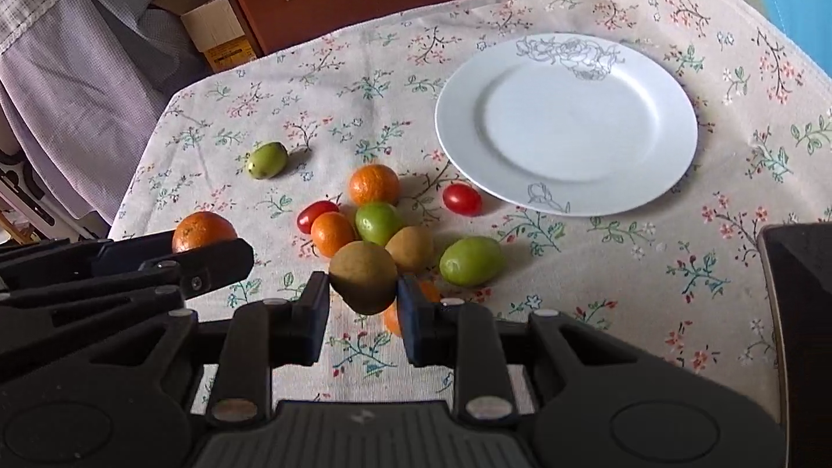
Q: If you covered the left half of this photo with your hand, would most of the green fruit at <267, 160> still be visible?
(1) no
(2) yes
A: (1)
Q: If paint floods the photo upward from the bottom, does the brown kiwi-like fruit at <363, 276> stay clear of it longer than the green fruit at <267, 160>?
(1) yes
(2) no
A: (2)
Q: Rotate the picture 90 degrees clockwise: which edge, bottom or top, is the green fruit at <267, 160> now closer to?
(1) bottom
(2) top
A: (2)
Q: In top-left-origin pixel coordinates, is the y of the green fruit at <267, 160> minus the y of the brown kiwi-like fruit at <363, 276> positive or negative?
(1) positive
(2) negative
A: (2)
